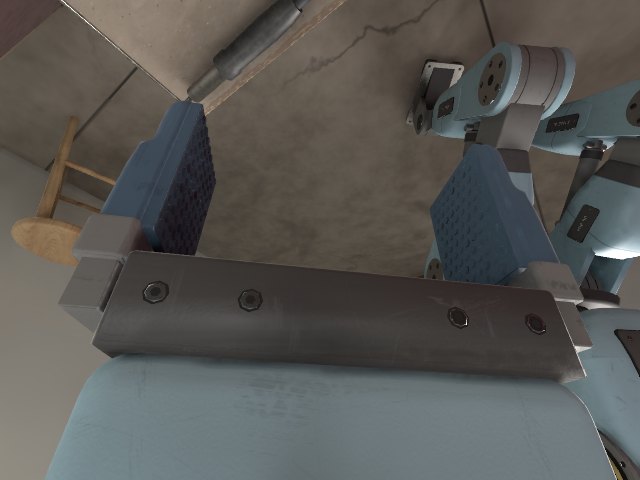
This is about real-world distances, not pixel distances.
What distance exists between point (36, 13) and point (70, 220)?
0.994 meters

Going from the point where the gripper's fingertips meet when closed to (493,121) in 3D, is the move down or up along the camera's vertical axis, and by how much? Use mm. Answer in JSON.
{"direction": "up", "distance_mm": 210}

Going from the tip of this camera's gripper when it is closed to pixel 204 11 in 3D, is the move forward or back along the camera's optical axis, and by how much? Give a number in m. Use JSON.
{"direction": "forward", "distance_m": 0.220}

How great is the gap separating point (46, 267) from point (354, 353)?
172.5cm

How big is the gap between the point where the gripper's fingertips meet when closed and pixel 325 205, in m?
1.488

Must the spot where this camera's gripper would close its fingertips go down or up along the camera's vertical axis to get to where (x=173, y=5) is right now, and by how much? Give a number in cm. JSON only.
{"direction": "up", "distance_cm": 22.0}

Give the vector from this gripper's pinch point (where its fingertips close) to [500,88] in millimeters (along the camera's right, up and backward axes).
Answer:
(327, 249, -468)

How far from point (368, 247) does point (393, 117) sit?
871 mm

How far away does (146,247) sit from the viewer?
81 millimetres

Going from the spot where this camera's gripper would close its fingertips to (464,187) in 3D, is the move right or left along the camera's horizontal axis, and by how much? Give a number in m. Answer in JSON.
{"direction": "right", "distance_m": 0.048}

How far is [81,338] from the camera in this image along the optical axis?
4.477ft

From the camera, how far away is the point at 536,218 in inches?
3.88

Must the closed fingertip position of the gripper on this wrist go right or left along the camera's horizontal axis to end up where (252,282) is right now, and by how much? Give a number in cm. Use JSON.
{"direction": "left", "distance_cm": 1.9}

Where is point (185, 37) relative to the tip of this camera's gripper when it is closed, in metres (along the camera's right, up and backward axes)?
(-0.160, 0.202, -0.242)

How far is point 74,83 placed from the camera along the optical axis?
3.659ft

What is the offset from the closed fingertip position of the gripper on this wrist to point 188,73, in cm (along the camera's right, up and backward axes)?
(-17.0, 17.9, -27.7)

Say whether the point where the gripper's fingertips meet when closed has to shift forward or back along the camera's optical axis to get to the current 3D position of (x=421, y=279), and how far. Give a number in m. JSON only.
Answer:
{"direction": "back", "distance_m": 0.055}

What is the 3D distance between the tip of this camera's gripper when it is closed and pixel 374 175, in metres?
1.352

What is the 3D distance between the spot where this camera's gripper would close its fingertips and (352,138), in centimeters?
121.1

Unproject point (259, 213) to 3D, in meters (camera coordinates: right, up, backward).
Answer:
(-0.313, 0.137, -1.673)
